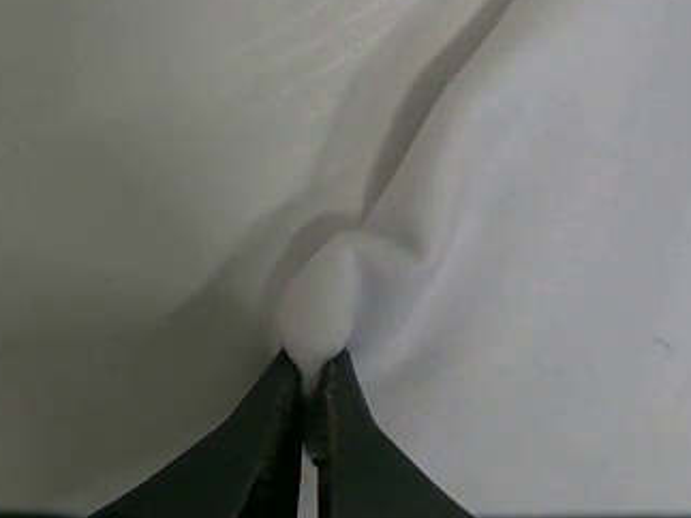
Seen from the camera, point (420, 446) lies at a depth of 16.3 centimetres.
Relative to the camera, point (604, 412) sits at a depth of 18.3 centimetres.
The nearer to the camera, of point (634, 268) and point (354, 253), is point (354, 253).
Seen from the camera, point (208, 499) lies at a depth of 8.2 centimetres.
Comparing point (253, 424) and point (689, 24), the smaller distance from the camera belongs to point (253, 424).
The real-world distance between point (354, 253) and point (634, 268) is approximately 6.7 centimetres.
